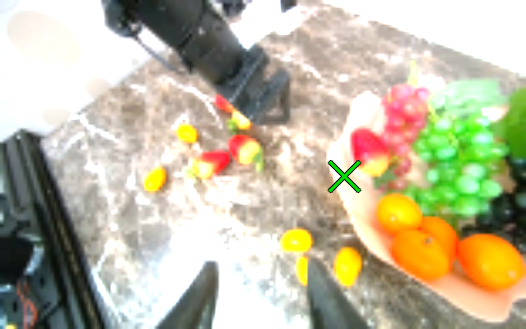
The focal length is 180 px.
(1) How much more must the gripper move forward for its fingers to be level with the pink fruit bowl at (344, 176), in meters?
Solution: approx. 0.139 m
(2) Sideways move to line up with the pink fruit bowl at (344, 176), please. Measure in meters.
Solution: right by 0.107 m
